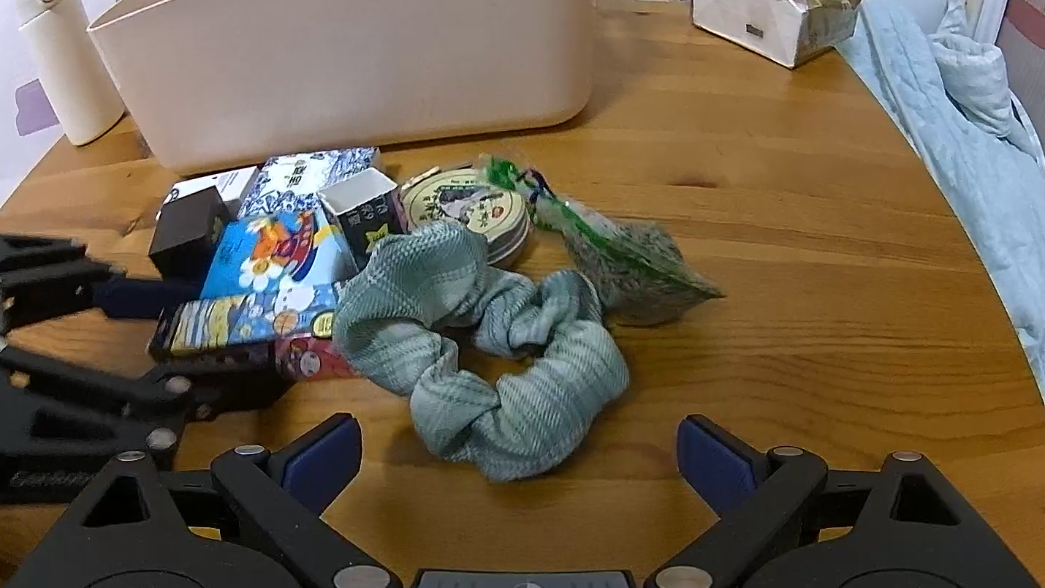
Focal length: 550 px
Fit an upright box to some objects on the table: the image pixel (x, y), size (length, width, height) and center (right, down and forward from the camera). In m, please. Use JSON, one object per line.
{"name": "green scrunchie", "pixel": [438, 275], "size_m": [0.078, 0.055, 0.062], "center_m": [-0.009, 0.021, 0.157]}

